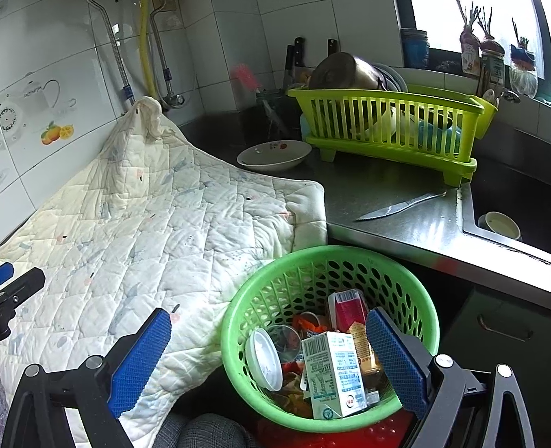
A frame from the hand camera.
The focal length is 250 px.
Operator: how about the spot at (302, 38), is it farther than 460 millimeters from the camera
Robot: yes
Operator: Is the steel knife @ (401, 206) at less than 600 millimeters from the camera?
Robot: yes
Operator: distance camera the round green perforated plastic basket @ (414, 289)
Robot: 294 millimeters
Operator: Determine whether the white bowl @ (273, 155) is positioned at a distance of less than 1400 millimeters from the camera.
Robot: yes
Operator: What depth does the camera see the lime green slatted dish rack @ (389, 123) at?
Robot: 437 millimeters
